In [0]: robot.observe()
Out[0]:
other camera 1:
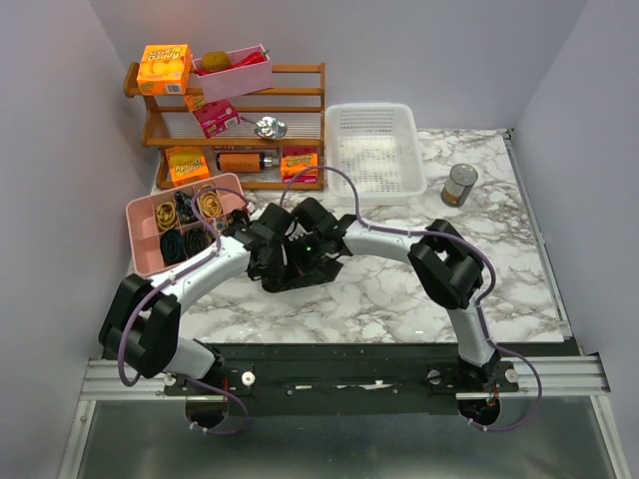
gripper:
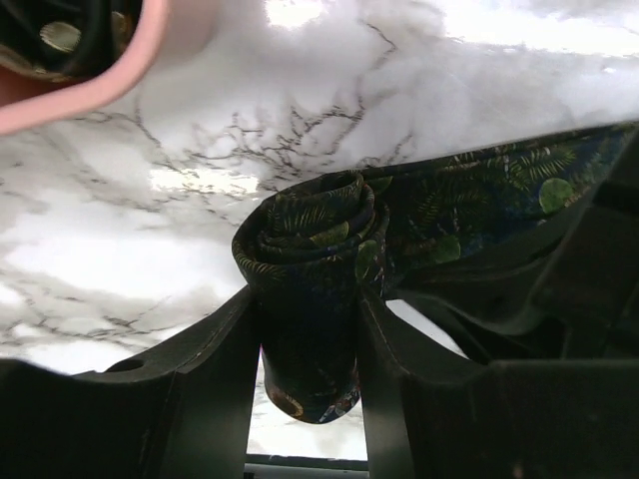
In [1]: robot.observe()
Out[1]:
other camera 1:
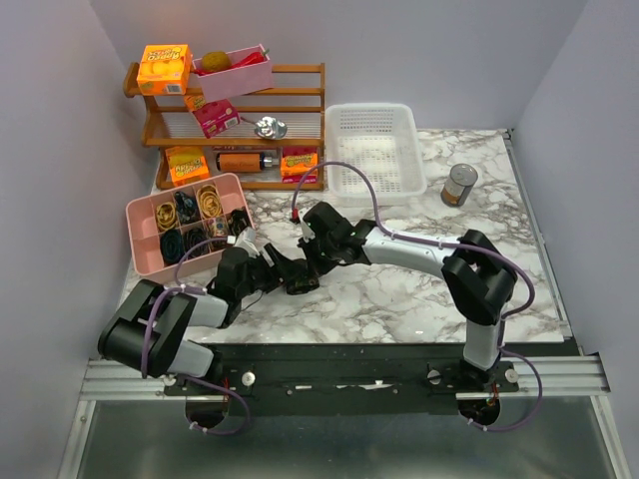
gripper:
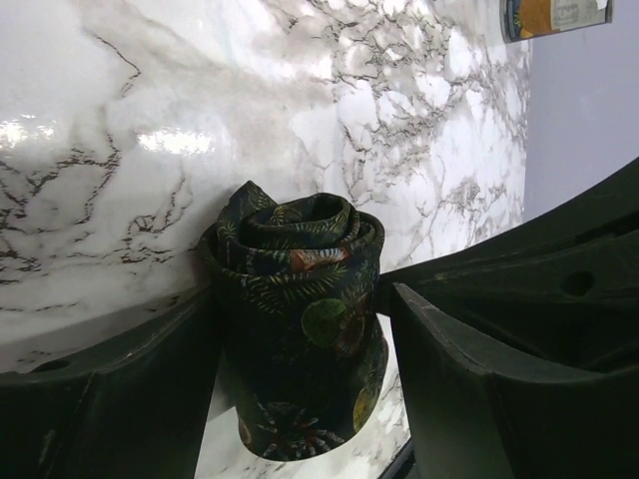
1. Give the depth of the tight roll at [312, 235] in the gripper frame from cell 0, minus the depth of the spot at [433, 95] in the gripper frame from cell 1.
-7.5 inches.
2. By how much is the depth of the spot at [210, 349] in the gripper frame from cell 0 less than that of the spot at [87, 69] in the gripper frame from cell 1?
0.9 inches.
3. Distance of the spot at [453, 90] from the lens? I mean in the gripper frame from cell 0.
6.4 inches.
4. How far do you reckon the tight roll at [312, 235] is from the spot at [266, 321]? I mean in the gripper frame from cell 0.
1.2 inches.
